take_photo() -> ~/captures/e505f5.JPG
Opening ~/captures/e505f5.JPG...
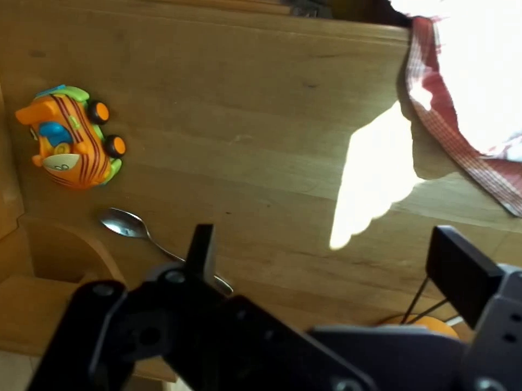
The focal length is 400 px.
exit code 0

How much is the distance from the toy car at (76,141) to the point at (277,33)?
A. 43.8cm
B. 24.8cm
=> B. 24.8cm
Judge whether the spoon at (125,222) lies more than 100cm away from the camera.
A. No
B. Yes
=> A. No
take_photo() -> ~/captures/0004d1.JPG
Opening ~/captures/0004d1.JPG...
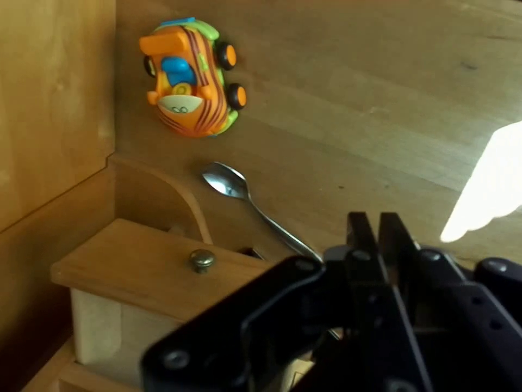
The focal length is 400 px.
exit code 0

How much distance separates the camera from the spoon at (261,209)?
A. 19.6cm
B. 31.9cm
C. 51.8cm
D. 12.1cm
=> C. 51.8cm
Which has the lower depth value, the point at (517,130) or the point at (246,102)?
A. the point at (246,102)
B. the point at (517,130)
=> B. the point at (517,130)
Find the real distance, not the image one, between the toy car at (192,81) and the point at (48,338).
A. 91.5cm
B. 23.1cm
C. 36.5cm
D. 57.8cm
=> C. 36.5cm
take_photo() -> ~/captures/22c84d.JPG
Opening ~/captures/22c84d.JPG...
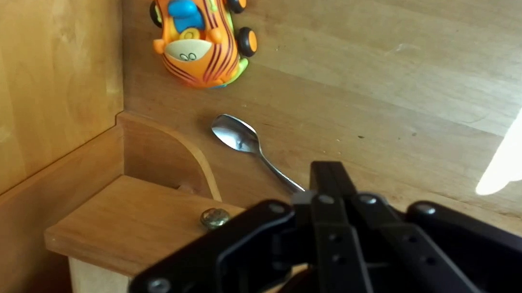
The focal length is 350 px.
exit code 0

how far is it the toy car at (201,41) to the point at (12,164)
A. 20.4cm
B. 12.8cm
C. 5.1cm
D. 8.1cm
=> A. 20.4cm
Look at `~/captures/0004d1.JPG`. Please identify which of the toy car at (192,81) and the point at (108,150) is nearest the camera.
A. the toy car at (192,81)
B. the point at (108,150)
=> A. the toy car at (192,81)
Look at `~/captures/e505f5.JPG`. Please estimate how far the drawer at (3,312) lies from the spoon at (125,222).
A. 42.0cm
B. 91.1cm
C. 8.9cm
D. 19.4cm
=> D. 19.4cm
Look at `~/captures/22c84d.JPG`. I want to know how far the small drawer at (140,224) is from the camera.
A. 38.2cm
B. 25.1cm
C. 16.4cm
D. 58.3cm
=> B. 25.1cm
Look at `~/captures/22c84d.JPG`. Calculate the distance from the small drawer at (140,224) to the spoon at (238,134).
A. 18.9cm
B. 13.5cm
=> A. 18.9cm
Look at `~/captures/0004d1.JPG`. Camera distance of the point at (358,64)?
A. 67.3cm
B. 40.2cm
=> B. 40.2cm
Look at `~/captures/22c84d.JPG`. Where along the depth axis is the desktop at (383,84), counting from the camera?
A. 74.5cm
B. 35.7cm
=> B. 35.7cm
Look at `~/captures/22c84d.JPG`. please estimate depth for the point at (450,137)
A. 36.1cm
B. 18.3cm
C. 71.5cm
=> A. 36.1cm
